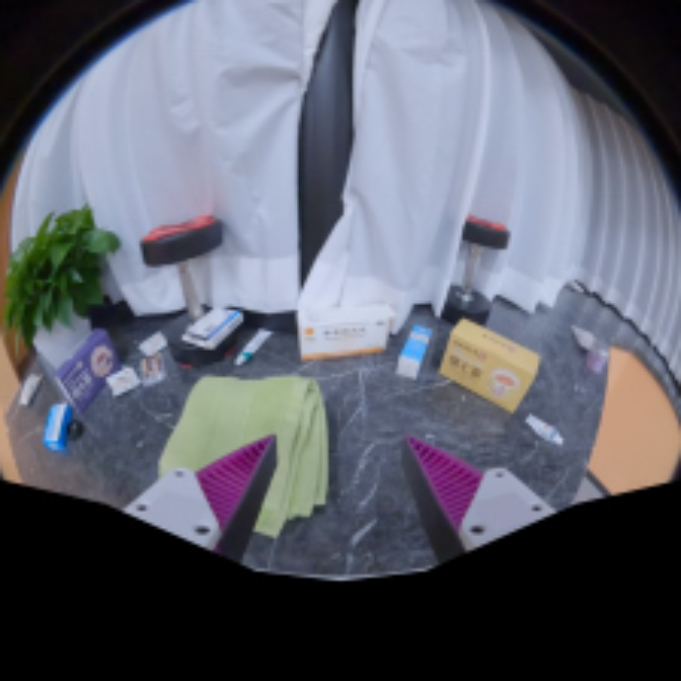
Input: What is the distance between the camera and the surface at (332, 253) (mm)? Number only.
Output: 468
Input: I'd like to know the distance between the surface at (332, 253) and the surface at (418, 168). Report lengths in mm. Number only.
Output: 219
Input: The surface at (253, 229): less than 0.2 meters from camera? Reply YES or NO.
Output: NO
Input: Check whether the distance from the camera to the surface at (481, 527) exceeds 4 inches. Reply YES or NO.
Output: NO
